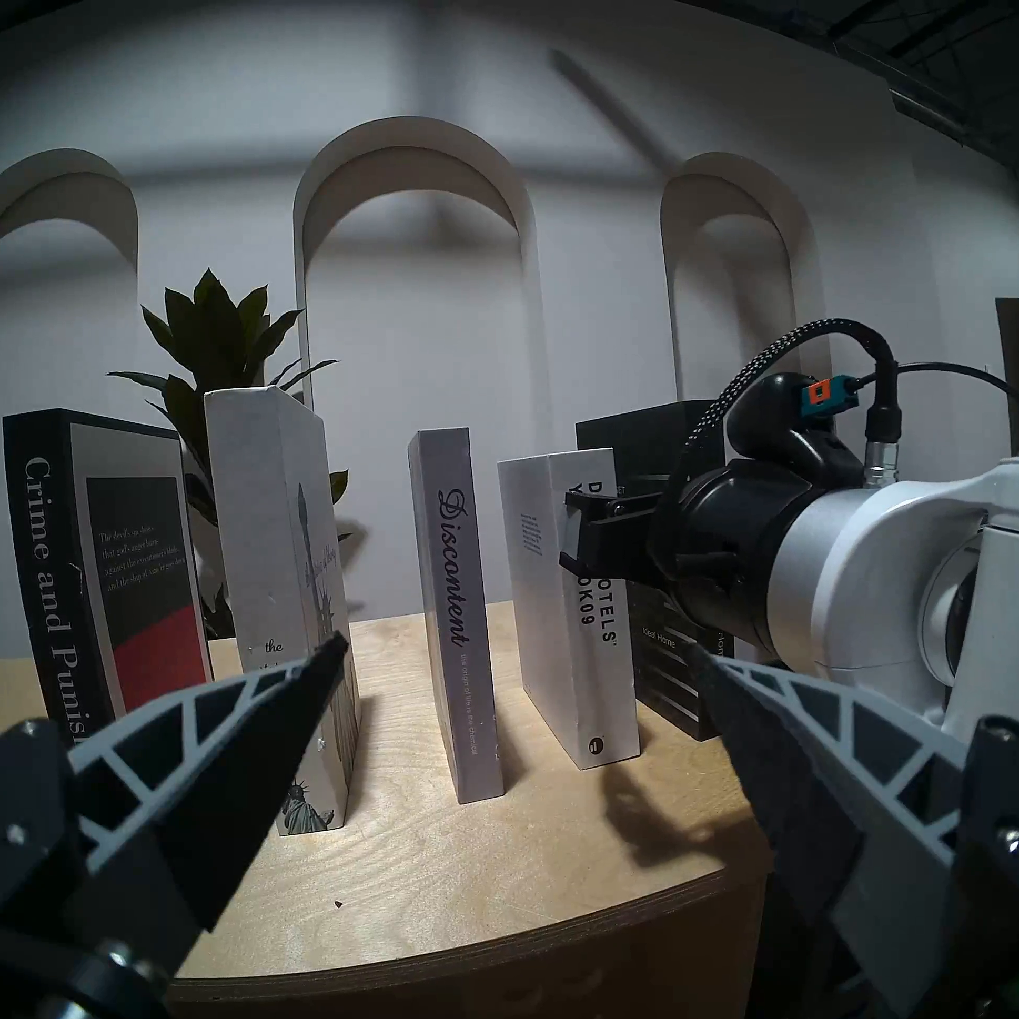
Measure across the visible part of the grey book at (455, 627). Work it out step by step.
True span ≈ 23.8 cm
Edge pixels: (436, 429), (473, 801)
Span in pixels = √((473 − 436)² + (801 − 429)²) = 374 px
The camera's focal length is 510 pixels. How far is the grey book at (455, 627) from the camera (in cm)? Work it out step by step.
Depth = focal length × true span ÷ span in pixels = 510 × 23.8 ÷ 374 = 32.5 cm
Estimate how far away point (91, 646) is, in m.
0.253
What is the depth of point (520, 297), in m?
1.877
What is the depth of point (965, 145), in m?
2.642
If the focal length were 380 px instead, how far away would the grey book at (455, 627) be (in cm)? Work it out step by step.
Depth = focal length × true span ÷ span in pixels = 380 × 23.8 ÷ 374 = 24.2 cm
